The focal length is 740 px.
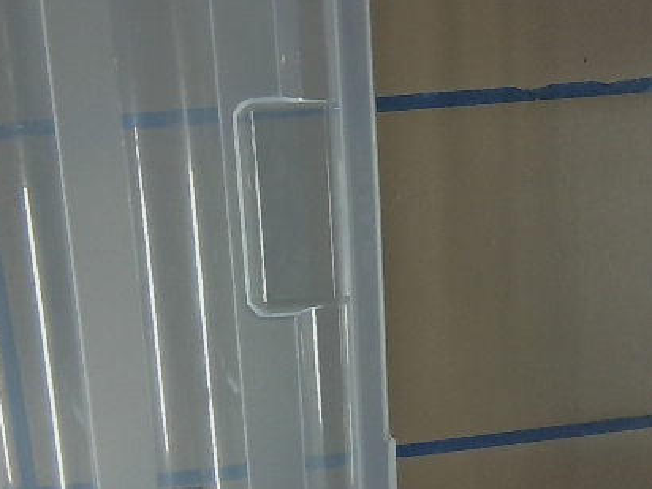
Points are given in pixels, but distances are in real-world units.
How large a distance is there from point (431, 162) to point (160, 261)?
0.187m

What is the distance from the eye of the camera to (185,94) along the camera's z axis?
0.465 meters

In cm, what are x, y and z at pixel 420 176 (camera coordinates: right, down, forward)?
(6.2, -4.5, 48.2)

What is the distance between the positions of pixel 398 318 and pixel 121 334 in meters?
0.183

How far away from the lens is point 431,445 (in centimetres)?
51.6

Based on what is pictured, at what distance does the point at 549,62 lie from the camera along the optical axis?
1.552ft

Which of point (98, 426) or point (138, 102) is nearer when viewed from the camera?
point (138, 102)

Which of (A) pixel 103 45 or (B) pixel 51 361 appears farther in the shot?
(B) pixel 51 361

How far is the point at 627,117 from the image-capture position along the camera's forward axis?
0.482m

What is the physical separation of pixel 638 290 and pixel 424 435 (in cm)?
18.1

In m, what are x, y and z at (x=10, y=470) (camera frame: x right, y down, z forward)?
(-0.208, 0.150, 0.501)

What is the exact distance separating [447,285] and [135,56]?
0.248 m

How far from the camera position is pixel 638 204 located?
0.493 m

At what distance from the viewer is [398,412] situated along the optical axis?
51.3 cm

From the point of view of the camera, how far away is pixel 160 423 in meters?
0.503

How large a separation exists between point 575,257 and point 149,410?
306mm

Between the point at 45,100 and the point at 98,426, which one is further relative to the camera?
the point at 98,426

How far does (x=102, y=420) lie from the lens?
50.0 cm

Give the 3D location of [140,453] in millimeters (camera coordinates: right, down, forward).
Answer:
(-125, 141, 506)

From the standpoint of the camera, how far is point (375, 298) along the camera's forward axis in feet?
0.978

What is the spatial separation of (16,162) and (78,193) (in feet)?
0.134
